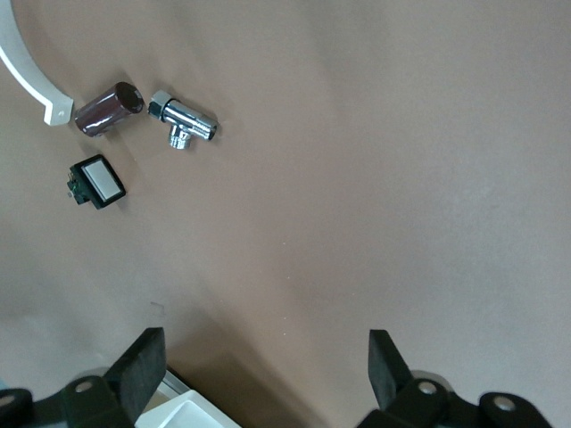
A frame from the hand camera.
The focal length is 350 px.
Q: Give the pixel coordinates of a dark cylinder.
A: (110, 109)
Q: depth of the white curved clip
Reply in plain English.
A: Roughly 32.3 centimetres.
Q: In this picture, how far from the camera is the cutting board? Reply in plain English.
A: There isn't a cutting board in this view.
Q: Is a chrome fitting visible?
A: yes
